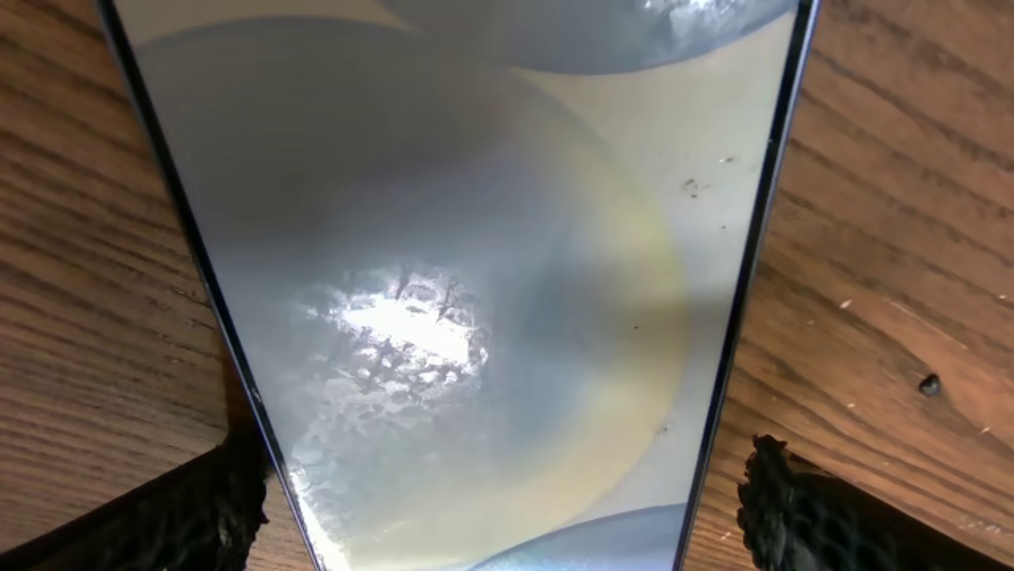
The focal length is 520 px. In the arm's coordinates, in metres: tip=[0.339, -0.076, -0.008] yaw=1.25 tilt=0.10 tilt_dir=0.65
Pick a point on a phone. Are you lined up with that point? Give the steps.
Phone: at (469, 172)
Where the gripper would land: (502, 464)
Error right in the image ≈ -0.005 m
Error up in the image ≈ 0.056 m
Image right, in the arm's axes = (cos(yaw), sin(yaw)) = (cos(1.25), sin(1.25)) = (0.315, 0.949)
Image up, in the arm's axes = (-sin(yaw), cos(yaw)) = (-0.949, 0.315)
Move = error right × image right + error up × image up = -0.005 × (0.315, 0.949) + 0.056 × (-0.949, 0.315) = (-0.055, 0.013) m
Goal = tip + move = (0.339, -0.076) + (-0.055, 0.013) = (0.284, -0.063) m
Distance to move = √((-0.055)² + 0.013²) = 0.057 m
Lined up (within 0.02 m)? 0.057 ≥ 0.02, so no
